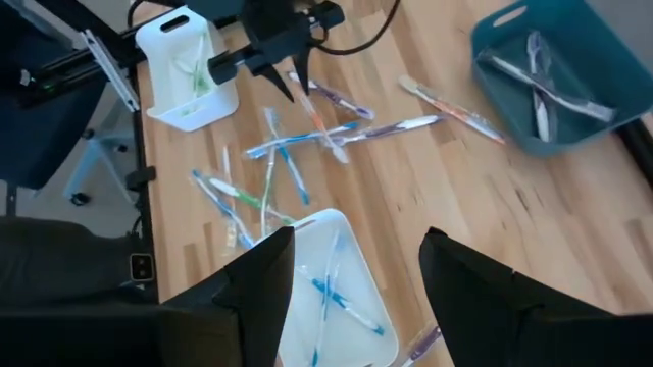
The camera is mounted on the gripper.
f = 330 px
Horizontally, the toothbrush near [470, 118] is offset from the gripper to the right.
